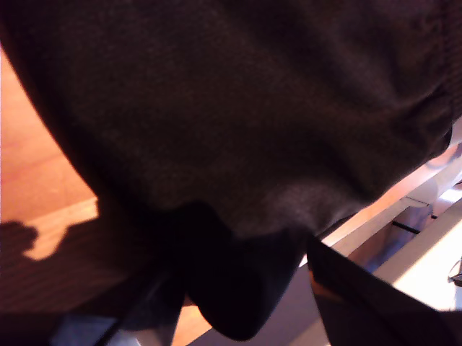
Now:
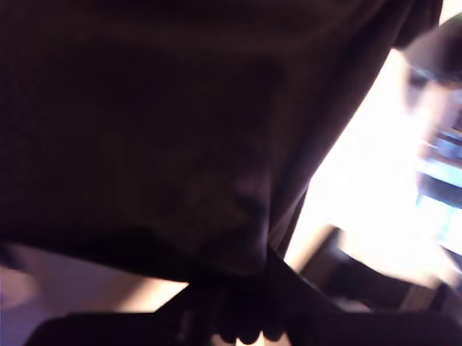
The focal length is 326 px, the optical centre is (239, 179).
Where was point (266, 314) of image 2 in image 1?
on the gripper
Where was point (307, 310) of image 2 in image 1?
on the gripper
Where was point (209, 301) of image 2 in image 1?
on the gripper
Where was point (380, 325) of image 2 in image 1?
on the gripper
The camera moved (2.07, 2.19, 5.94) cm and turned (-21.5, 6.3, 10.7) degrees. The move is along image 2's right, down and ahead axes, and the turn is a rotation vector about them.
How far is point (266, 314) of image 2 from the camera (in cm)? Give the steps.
Same point in image 1: it moves with the camera, so can't triangulate
Estimated depth ~ 9.8 cm
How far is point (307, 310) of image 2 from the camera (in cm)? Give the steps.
Same point in image 1: it moves with the camera, so can't triangulate
Estimated depth ~ 7.8 cm
